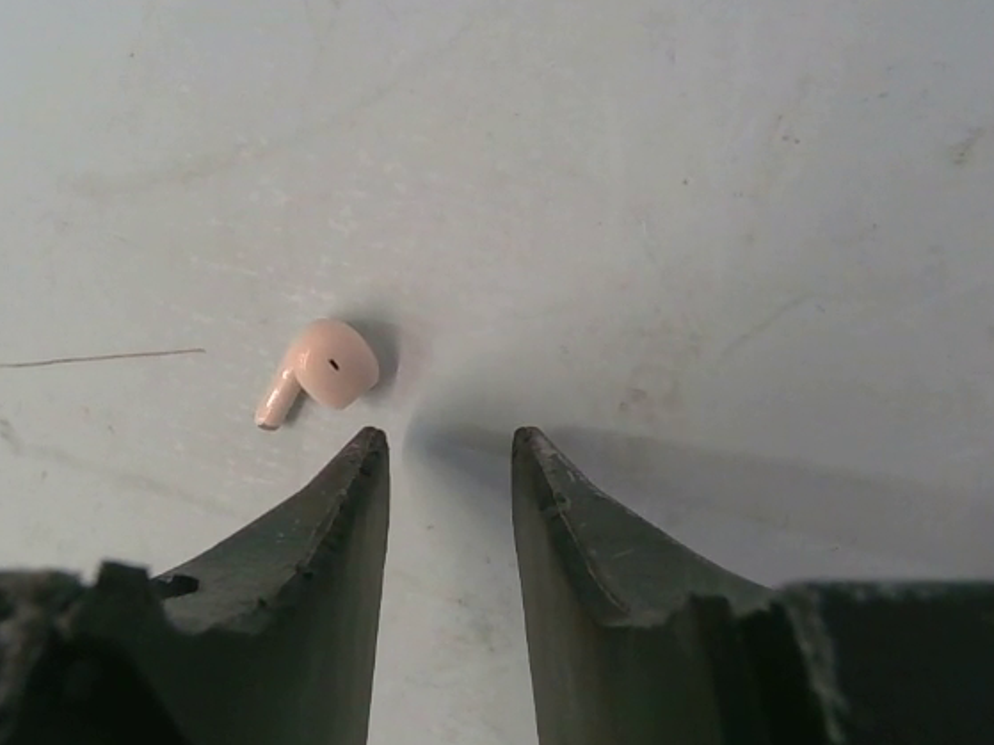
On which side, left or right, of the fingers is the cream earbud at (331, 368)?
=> left
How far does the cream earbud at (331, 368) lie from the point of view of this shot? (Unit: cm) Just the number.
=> 15.1
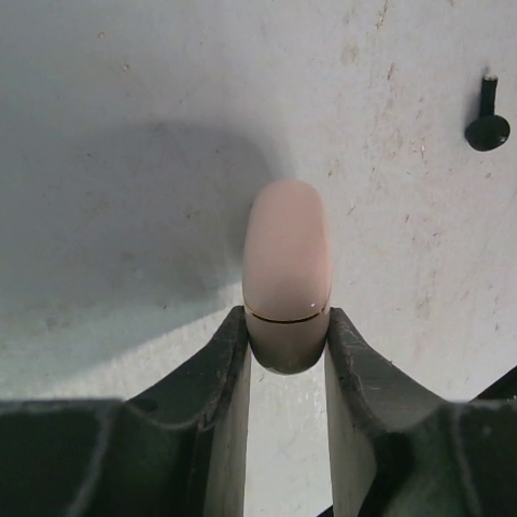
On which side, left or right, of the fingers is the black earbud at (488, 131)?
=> right
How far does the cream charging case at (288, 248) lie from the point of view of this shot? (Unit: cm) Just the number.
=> 11.0
